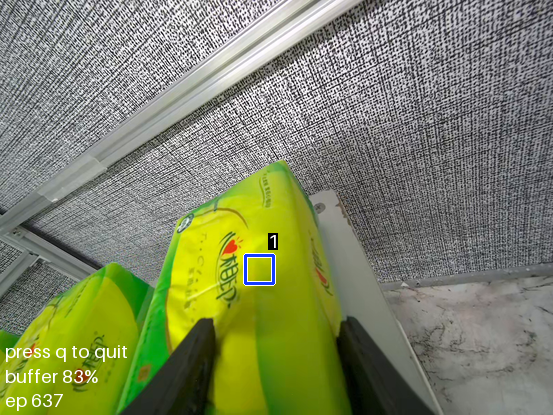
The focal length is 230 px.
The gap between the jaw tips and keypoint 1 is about 2.6 cm.
